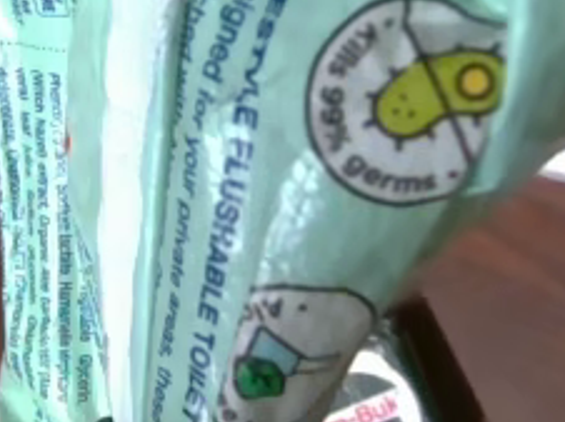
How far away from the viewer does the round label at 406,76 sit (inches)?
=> 2.4
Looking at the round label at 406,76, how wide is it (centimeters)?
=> 1.4
